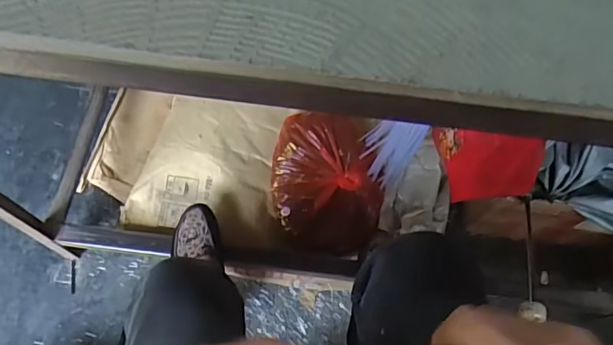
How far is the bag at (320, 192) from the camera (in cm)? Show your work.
Opposite edges: (326, 114), (326, 252)
Real size ≈ 28.8 cm
Size in the image = 252 − 114 = 138 px
Focal length ≈ 480 px
Distance = focal length × real size ÷ size in the image = 480 × 28.8 ÷ 138 = 100.2 cm
